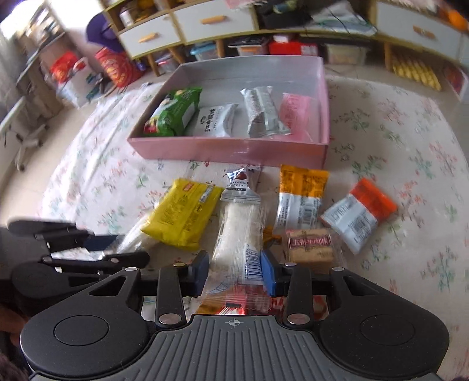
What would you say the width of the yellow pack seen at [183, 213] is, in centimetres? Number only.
5.4

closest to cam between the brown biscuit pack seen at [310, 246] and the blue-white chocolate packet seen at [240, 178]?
brown biscuit pack

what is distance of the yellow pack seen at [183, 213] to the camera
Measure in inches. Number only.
8.1

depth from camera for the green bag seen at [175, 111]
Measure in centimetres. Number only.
27.0

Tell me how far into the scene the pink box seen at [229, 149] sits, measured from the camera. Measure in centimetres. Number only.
23.5

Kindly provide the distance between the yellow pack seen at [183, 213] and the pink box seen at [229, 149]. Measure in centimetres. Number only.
8.6

